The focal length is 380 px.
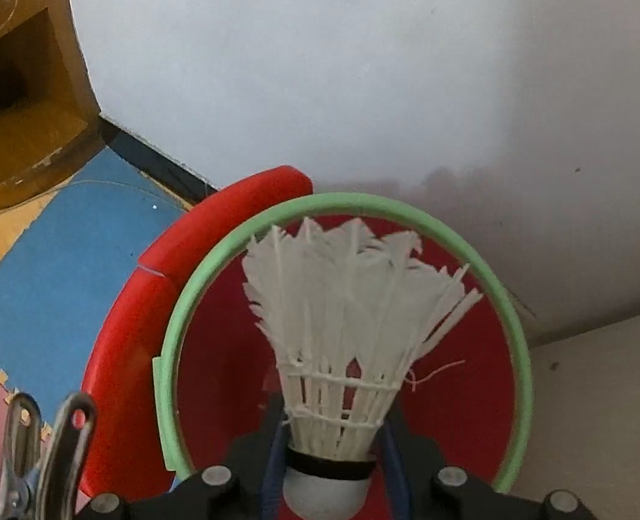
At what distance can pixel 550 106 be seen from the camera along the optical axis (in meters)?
0.228

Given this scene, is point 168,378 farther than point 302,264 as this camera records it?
Yes

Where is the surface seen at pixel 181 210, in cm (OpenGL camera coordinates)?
(-28.7, 11.0, -74.3)

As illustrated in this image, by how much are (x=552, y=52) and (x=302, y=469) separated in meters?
0.286

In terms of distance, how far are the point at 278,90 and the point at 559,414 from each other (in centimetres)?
45.2

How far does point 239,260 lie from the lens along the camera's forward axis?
0.788ft

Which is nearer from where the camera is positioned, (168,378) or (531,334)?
(168,378)

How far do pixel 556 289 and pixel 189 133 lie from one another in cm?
56.0

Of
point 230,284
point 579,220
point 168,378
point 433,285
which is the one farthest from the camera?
point 579,220

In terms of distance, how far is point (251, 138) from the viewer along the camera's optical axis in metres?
0.478

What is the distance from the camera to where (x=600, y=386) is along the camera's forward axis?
0.267 metres

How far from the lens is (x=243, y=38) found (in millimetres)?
343

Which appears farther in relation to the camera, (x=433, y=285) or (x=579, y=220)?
(x=579, y=220)

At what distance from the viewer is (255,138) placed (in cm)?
47.6

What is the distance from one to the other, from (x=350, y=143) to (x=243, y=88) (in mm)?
147

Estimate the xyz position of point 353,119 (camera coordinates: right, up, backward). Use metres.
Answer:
(0.033, 0.144, -0.363)

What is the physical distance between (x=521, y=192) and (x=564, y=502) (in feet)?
1.008

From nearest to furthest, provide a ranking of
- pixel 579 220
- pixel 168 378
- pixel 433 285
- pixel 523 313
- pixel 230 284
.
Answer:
pixel 433 285 < pixel 168 378 < pixel 230 284 < pixel 579 220 < pixel 523 313

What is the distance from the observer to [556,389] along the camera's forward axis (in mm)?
328

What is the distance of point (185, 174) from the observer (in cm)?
65.9

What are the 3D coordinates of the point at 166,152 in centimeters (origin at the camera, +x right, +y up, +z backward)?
(-28.4, 20.7, -63.8)

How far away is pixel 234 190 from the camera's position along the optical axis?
0.244m

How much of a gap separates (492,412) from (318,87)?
332 millimetres
